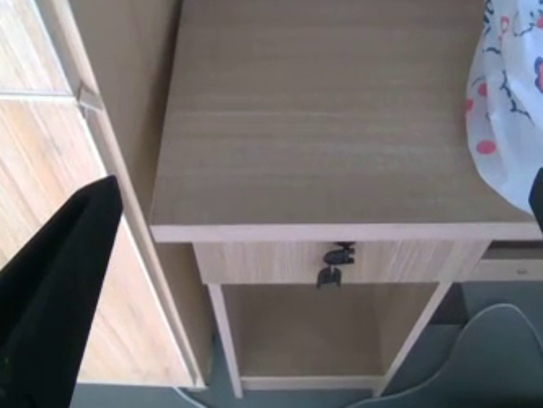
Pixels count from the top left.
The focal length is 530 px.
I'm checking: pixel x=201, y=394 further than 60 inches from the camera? no
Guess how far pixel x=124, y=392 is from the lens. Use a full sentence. The image puts pixel x=124, y=392 at a depth of 42.9 inches.
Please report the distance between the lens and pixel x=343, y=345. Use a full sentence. Pixel x=343, y=345 sits 40.7 inches from the camera.
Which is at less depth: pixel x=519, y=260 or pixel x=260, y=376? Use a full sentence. Depth-wise, of pixel x=519, y=260 and pixel x=260, y=376, the nearer is pixel x=519, y=260.
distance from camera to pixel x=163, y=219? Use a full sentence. From the lens, pixel x=163, y=219 is about 18.8 inches away.
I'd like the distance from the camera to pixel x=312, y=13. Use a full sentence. The estimated depth of pixel x=312, y=13 from the camera is 25.3 inches.
